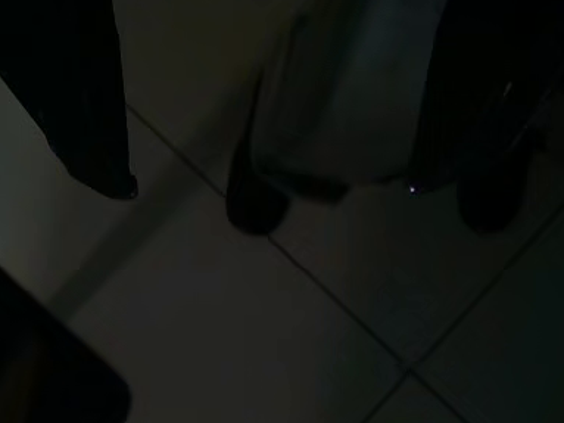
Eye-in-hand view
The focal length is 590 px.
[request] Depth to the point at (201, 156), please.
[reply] I'd estimate 67.3 centimetres.
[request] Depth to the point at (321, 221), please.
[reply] I'd estimate 69.2 centimetres.
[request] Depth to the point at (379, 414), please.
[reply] I'd estimate 68.7 centimetres.
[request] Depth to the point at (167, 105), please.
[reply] I'd estimate 67.4 centimetres.
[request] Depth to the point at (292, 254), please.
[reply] I'd estimate 68.5 centimetres.
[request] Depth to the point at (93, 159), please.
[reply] I'd estimate 9.0 centimetres.
